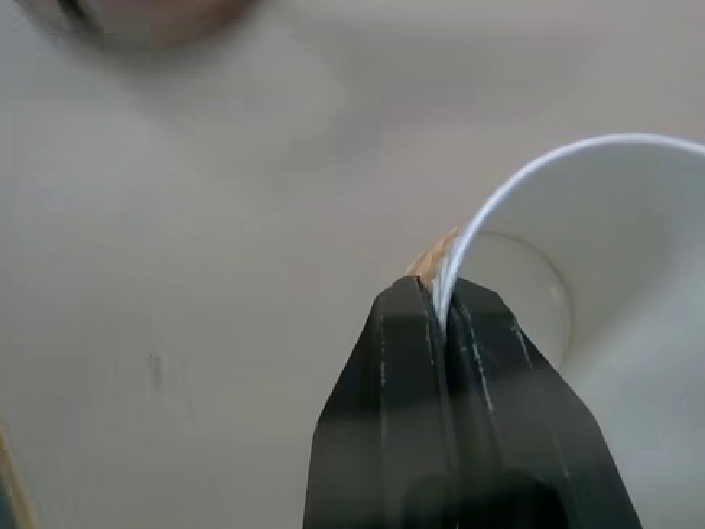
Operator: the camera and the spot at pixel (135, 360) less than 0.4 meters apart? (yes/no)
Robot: yes
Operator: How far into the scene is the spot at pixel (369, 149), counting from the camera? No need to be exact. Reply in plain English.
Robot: Maybe 0.23 meters.
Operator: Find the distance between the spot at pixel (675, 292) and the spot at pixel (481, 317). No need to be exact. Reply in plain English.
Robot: It comes to 0.06 meters.
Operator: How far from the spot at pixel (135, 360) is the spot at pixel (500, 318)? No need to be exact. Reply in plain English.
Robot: Estimated: 0.17 meters.
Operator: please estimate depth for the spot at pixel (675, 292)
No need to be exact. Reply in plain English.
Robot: Close to 0.11 meters.
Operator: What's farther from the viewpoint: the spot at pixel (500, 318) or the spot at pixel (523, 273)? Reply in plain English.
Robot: I'd go with the spot at pixel (523, 273).
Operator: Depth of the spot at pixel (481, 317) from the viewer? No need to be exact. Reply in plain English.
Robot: Its depth is about 0.07 meters.
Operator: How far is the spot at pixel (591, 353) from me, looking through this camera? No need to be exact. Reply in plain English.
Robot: Somewhere near 0.14 meters.
